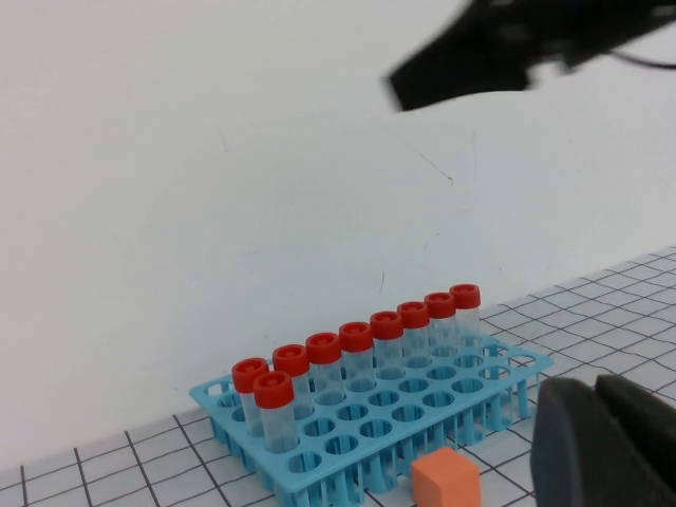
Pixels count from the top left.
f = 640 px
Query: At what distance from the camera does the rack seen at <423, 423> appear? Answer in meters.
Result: Approx. 0.509 meters.
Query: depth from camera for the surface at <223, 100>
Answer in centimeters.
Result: Approx. 64.9 centimeters.
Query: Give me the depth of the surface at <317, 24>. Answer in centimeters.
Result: Approx. 68.4 centimeters.
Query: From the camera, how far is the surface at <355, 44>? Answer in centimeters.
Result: Approx. 71.0 centimeters.
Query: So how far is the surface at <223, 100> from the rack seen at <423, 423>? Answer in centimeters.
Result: Approx. 37.0 centimeters.
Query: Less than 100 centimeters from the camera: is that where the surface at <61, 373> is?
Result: Yes.
